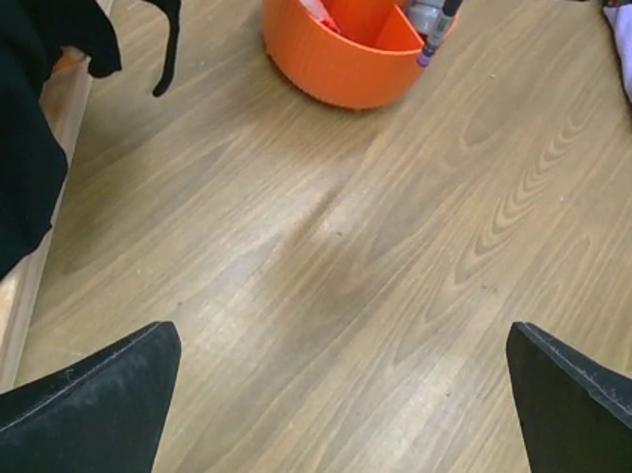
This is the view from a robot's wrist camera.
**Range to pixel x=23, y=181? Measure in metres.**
0.309

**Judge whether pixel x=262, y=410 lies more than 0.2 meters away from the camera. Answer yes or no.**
yes

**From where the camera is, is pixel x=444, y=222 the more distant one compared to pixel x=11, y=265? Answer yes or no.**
yes

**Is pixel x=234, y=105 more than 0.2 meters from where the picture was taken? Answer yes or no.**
yes

